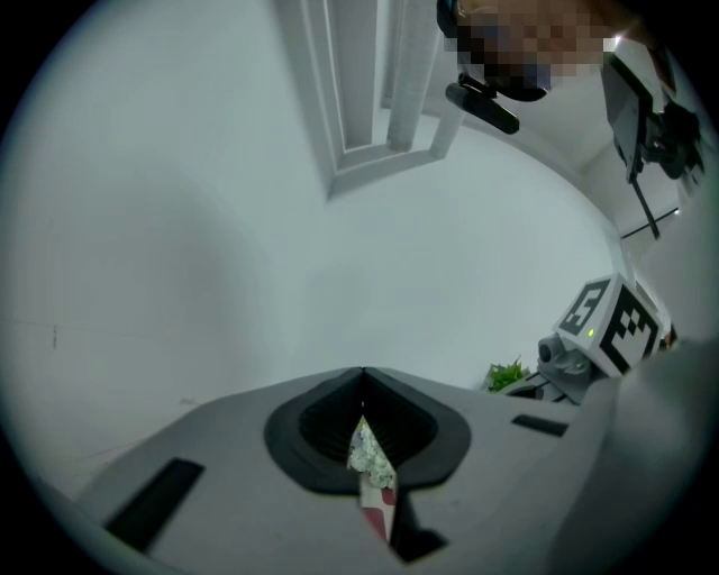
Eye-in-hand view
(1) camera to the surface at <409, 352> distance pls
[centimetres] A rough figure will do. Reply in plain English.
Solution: The surface at <409, 352> has a depth from the camera of 52 cm.
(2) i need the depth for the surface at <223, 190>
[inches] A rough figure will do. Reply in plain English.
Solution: Along the camera's viewing axis, the surface at <223, 190> is 8 in out.
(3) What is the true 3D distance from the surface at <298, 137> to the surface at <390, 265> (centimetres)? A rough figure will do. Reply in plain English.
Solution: distance from the surface at <298, 137> to the surface at <390, 265> is roughly 47 cm
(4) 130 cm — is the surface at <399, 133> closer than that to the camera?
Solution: Yes
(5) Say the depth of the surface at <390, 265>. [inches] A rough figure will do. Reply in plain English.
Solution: The surface at <390, 265> appears at a camera distance of 23 in.
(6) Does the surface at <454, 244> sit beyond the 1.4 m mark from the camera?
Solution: No
